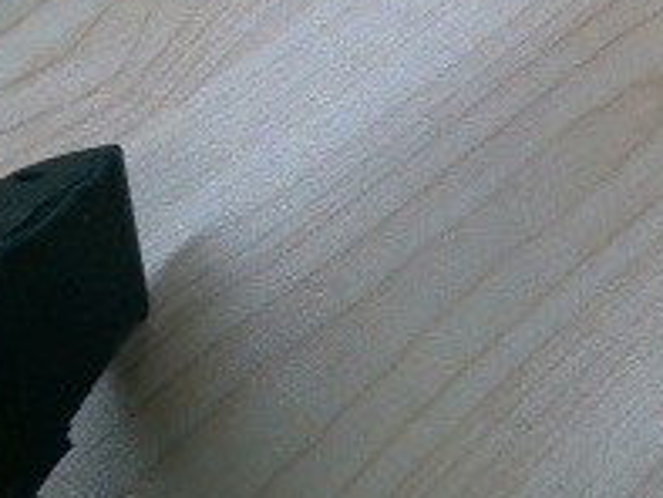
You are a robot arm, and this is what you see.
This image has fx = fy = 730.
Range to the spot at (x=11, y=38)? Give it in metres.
approximately 0.120 metres

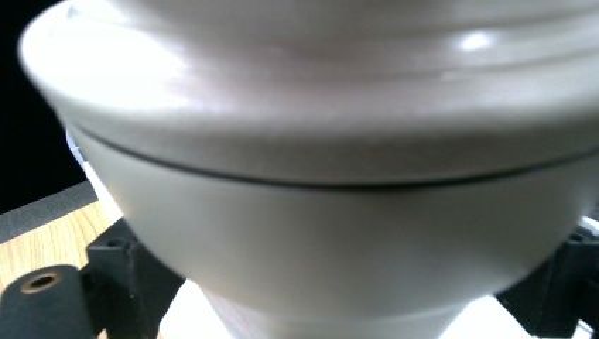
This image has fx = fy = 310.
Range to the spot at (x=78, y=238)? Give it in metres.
approximately 0.446 metres

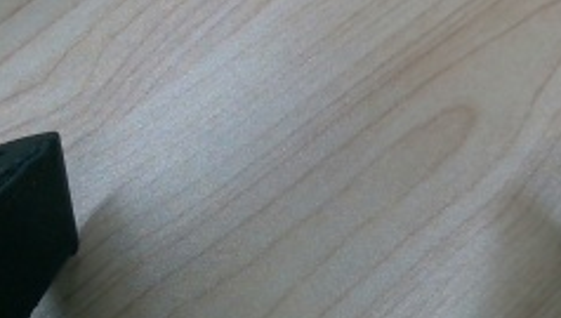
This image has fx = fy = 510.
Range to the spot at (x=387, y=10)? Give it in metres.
approximately 0.118 metres

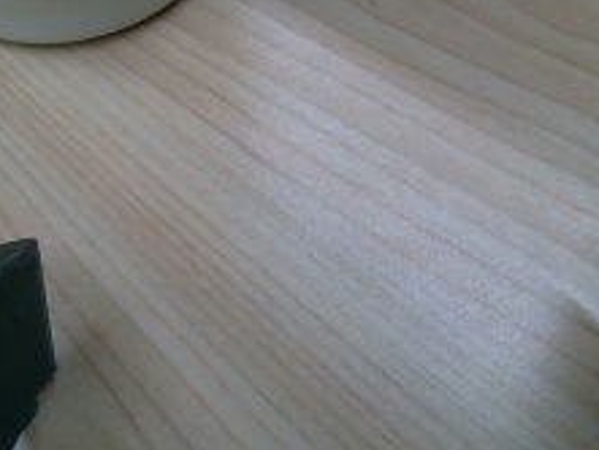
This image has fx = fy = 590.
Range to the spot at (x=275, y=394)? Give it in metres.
approximately 0.093 metres

